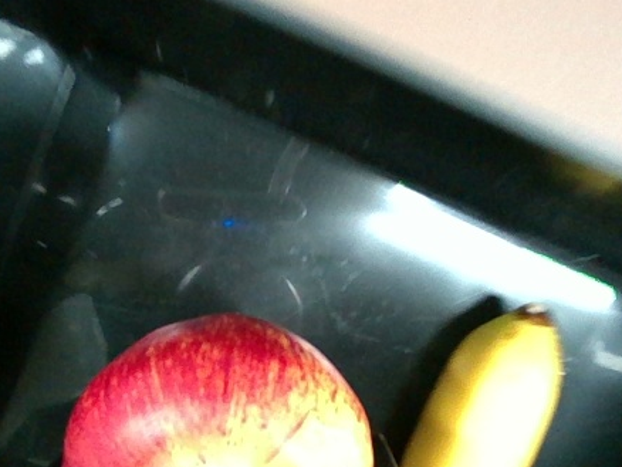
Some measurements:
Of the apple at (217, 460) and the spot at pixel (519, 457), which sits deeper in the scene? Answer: spot at pixel (519, 457)
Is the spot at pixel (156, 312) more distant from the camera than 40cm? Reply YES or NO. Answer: NO
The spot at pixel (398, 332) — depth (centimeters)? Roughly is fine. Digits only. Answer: 23
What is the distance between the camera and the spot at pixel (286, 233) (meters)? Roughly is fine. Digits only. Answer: 0.22
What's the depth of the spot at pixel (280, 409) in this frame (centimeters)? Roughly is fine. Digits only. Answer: 11
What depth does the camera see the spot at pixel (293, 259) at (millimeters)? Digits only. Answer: 222
